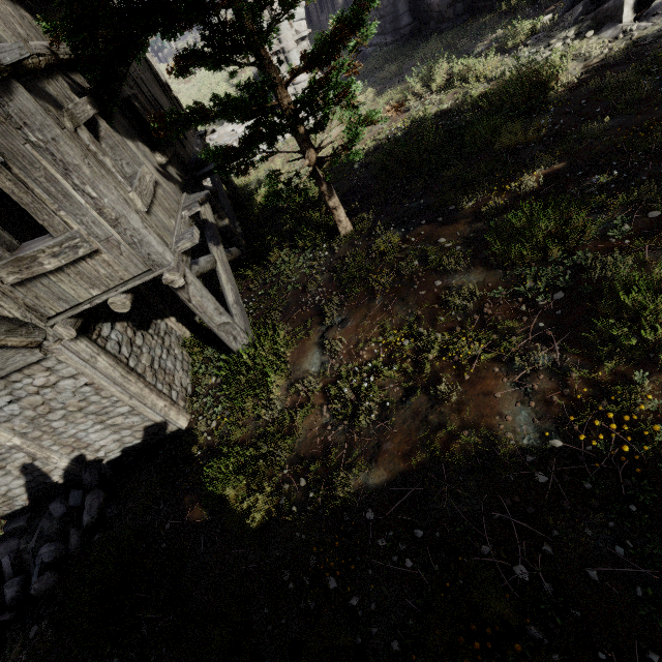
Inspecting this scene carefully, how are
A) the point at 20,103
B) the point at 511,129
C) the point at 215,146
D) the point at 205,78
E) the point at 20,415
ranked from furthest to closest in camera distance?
the point at 205,78
the point at 511,129
the point at 20,415
the point at 215,146
the point at 20,103

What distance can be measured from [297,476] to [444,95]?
12.0 metres

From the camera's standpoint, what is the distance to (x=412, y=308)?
5660 millimetres

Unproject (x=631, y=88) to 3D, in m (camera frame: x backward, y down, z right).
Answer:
(-6.10, -4.47, 5.54)

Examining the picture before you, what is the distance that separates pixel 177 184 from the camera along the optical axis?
24.0 feet

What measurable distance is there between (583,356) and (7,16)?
8444 mm

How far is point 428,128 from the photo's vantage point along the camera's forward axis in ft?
31.3

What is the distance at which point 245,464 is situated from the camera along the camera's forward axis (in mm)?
5785

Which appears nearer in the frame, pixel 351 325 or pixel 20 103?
pixel 20 103

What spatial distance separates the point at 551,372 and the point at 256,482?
172 inches

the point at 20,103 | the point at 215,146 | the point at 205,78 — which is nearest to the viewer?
the point at 20,103

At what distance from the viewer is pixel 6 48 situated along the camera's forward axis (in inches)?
138

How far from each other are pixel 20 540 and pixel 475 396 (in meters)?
9.74

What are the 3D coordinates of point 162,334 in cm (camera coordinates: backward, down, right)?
(-812, 9, -413)

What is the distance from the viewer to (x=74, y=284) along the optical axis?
510 cm

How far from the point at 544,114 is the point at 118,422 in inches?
438

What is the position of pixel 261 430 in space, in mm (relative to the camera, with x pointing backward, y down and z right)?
(-6039, 1821, -1274)

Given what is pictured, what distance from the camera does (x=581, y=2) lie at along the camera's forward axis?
8.64 metres

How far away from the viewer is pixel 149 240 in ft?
16.4

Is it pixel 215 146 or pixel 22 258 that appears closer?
pixel 22 258

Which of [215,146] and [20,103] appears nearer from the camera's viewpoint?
[20,103]

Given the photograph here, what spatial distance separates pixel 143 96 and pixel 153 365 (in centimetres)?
632

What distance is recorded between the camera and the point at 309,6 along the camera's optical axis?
2550cm
